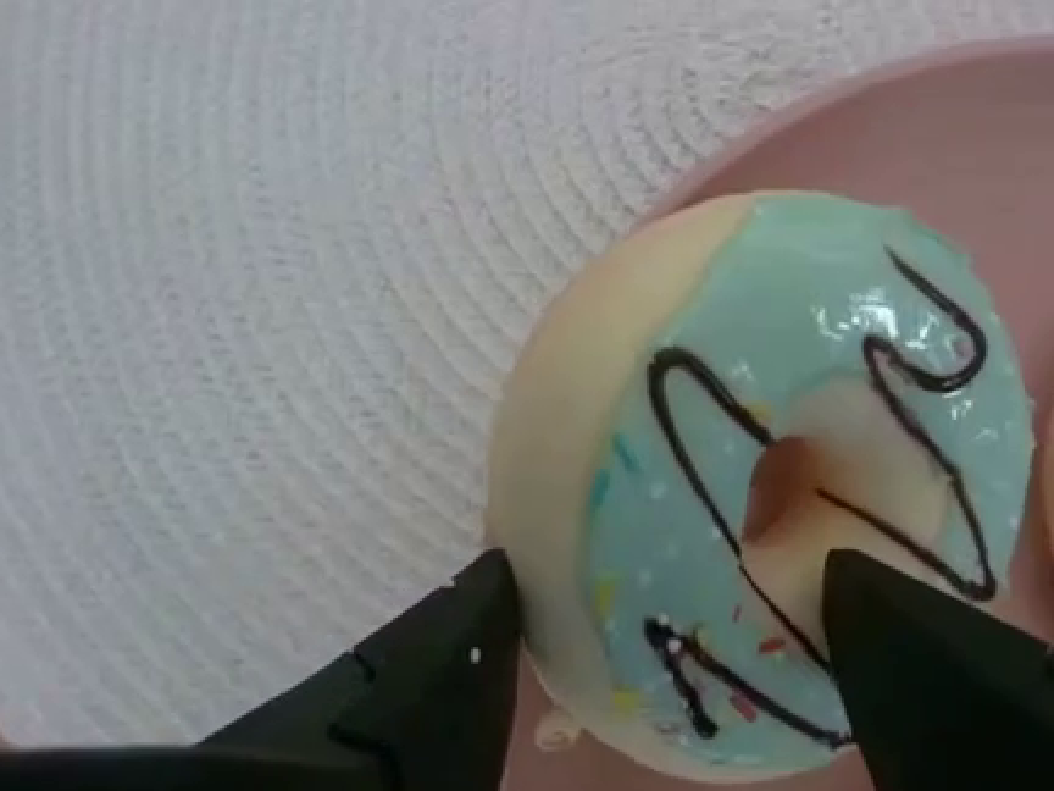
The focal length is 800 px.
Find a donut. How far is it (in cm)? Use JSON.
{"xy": [772, 343], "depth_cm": 9.4}
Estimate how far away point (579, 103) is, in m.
0.15
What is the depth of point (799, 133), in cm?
13.7
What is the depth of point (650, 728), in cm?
9.8
